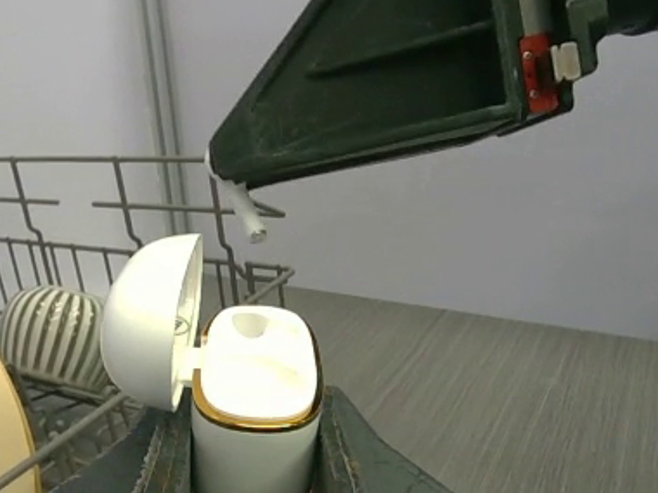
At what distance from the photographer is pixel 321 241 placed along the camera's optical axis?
2.947 feet

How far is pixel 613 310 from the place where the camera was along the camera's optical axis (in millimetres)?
757

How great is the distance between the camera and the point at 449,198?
805 mm

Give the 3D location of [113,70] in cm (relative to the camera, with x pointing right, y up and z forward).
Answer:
(-28.0, 22.8, 88.6)

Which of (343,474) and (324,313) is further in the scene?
(324,313)

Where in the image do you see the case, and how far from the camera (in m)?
(255, 419), 0.106 m

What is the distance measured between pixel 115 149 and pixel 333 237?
312mm

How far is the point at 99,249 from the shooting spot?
56.7 centimetres

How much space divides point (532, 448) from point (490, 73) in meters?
0.430

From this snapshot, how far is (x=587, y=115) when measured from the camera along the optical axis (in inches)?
28.29

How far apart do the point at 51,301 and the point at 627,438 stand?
18.55 inches

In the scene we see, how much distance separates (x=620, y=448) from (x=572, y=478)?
5.9 cm

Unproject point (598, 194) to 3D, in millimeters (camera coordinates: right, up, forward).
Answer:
(276, 51, 733)

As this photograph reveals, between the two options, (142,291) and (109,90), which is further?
(109,90)

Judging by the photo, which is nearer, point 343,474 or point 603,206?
point 343,474

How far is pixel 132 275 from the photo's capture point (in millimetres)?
111

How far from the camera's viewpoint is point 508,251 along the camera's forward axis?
0.789m

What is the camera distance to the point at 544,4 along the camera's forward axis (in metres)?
0.184
